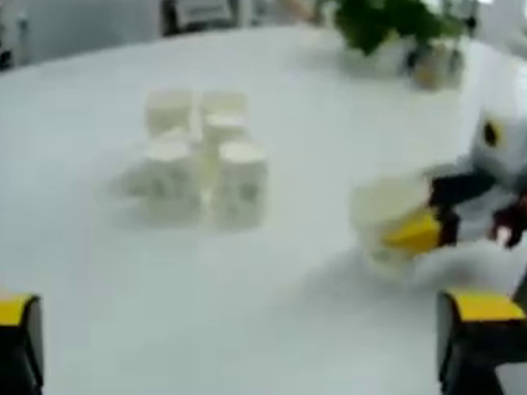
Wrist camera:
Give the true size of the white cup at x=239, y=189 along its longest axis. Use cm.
9.4 cm

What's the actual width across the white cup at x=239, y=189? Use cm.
5.3 cm

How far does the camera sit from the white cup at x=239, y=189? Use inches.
14.2 in

